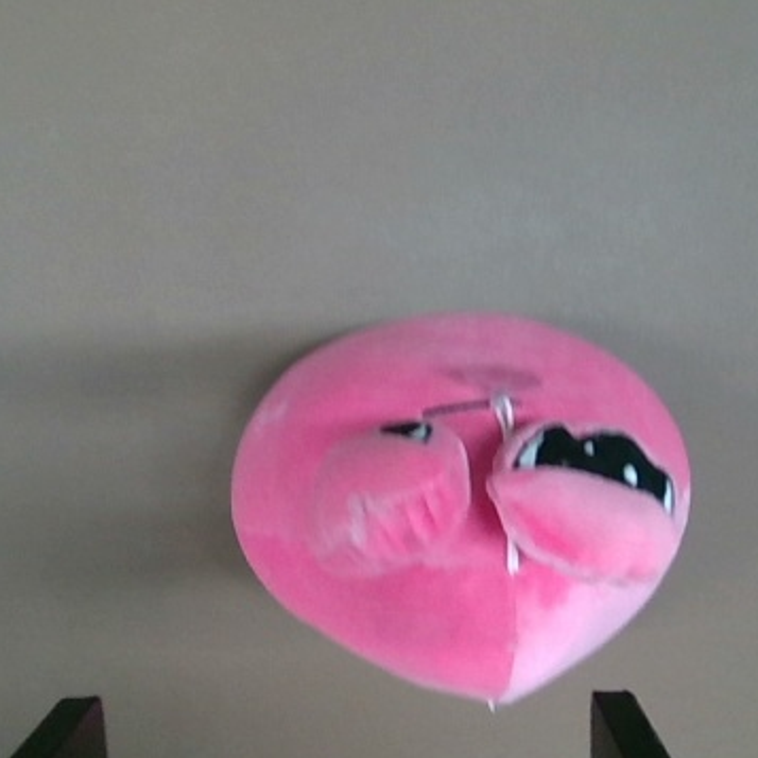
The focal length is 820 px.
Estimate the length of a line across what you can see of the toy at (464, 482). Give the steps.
True size ≈ 14.7 cm
Edges: (370, 658), (548, 327)
Apparent size = √((548 − 370)² + (658 − 327)²) = 376 px
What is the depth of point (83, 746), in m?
0.139
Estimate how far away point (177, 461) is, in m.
0.408
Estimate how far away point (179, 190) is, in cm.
39.0
